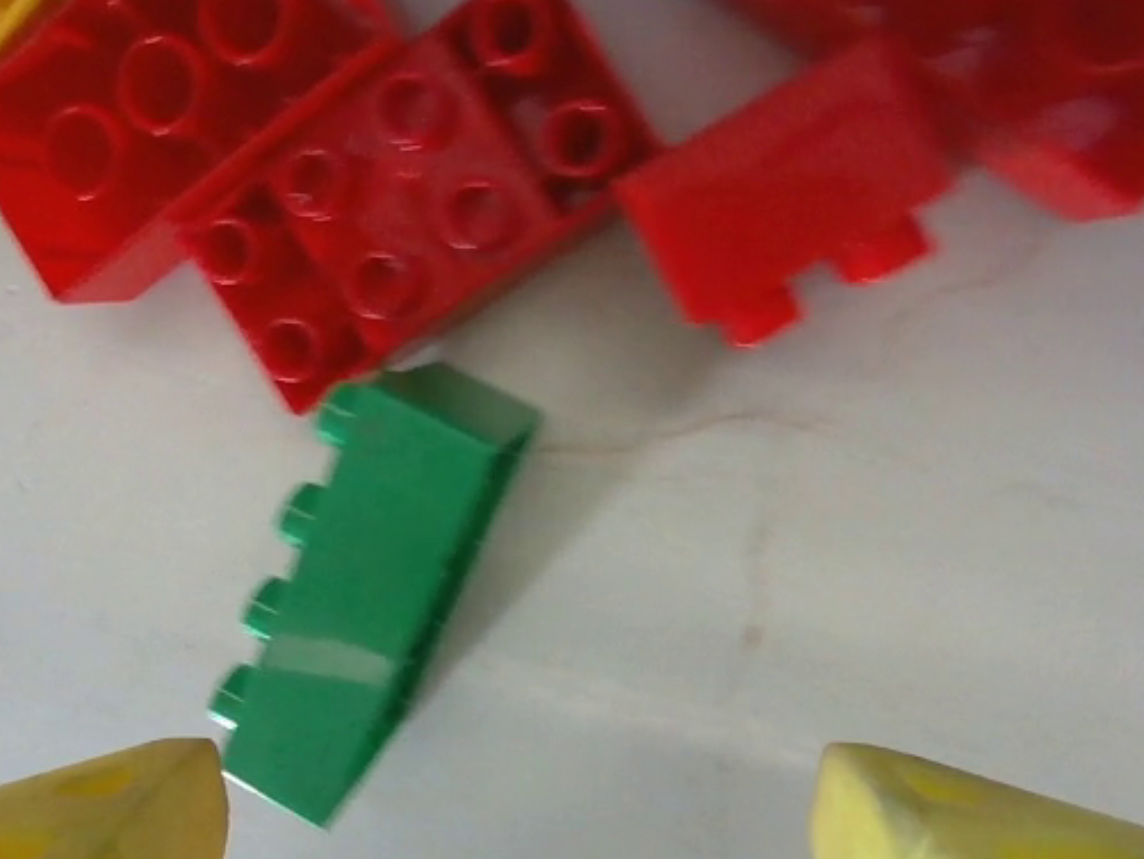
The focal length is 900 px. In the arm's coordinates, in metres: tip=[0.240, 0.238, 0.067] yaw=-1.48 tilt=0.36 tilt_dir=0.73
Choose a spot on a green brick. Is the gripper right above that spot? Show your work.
Green brick: pixel (429, 440)
Where the gripper would land: (592, 614)
Error right in the picture ≈ -0.017 m
Error up in the picture ≈ 0.033 m
Picture right, in the arm's axes = (cos(yaw), sin(yaw)) = (cos(-1.48), sin(-1.48)) = (0.091, -0.996)
Picture up, in the arm's axes = (-sin(yaw), cos(yaw)) = (0.996, 0.091)
Move = error right × picture right + error up × picture up = -0.017 × (0.091, -0.996) + 0.033 × (0.996, 0.091) = (0.031, 0.020) m
New position = tip + move = (0.240, 0.238) + (0.031, 0.020) = (0.271, 0.258) m
Distance to move = √(0.031² + 0.020²) = 0.037 m
Lined up (within 0.02 m)? 0.037 ≥ 0.02, so no
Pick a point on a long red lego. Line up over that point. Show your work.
Long red lego: pixel (372, 224)
Where the gripper would land: (592, 614)
Error right in the picture ≈ -0.028 m
Error up in the picture ≈ 0.060 m
Picture right, in the arm's axes = (cos(yaw), sin(yaw)) = (cos(-1.48), sin(-1.48)) = (0.091, -0.996)
Picture up, in the arm's axes = (-sin(yaw), cos(yaw)) = (0.996, 0.091)
Move = error right × picture right + error up × picture up = -0.028 × (0.091, -0.996) + 0.060 × (0.996, 0.091) = (0.057, 0.033) m
New position = tip + move = (0.240, 0.238) + (0.057, 0.033) = (0.297, 0.271) m
Distance to move = √(0.057² + 0.033²) = 0.066 m
Lined up before the move (within 0.02 m)? 0.066 ≥ 0.02, so no
